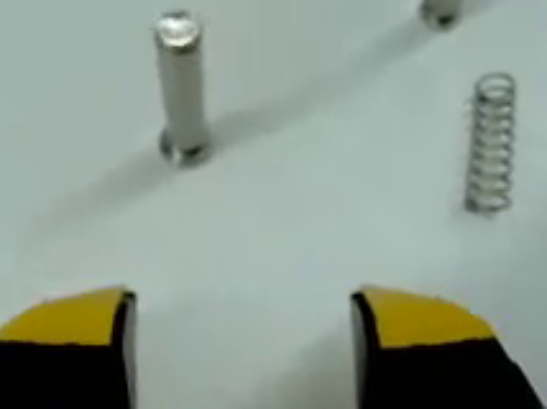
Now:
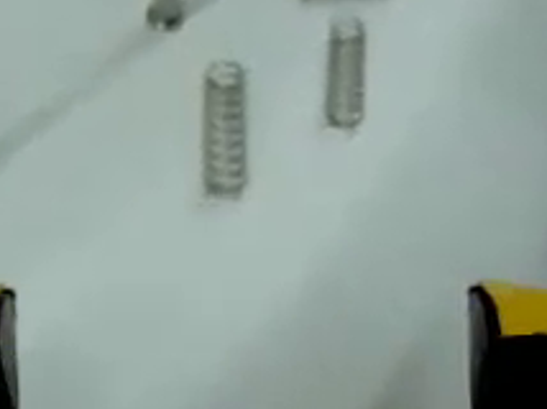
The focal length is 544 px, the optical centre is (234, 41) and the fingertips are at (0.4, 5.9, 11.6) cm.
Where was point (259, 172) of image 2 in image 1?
[517, 196]
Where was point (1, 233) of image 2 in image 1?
[246, 210]
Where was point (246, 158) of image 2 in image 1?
[510, 178]
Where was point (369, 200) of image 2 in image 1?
out of view
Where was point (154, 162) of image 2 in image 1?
[415, 164]
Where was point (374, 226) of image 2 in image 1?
out of view
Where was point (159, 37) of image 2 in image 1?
[429, 33]
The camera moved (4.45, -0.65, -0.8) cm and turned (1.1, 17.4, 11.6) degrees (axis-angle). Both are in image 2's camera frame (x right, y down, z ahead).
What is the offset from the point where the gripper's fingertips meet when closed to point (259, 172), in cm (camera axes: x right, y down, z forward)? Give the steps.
In image 1: (517, 196)
Lens distortion: too large to triangulate
Depth ~ 19.6 cm
Right of the camera = (x - centre x) * depth / focal length = (259 - 234) * 19.6 / 544 = 0.9 cm
Down from the camera = (y - centre y) * depth / focal length = (172 - 41) * 19.6 / 544 = 4.7 cm
Offset = (right, down, depth) - fingertips = (0.9, 4.7, 19.6) - (0.4, 5.9, 11.6) = (0.5, -1.2, 8.0) cm
Is that point where the fingertips would close? no
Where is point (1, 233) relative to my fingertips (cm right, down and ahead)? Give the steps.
In image 1: (246, 210)
Lens distortion: too large to triangulate
Depth ~ 16.3 cm
Right of the camera ~ -7.8 cm
Down from the camera ~ 6.5 cm
Offset = (right, down, depth) - fingertips = (-7.8, 6.5, 16.3) - (0.4, 5.9, 11.6) = (-8.2, 0.6, 4.7) cm
Is that point where the fingertips would close? no
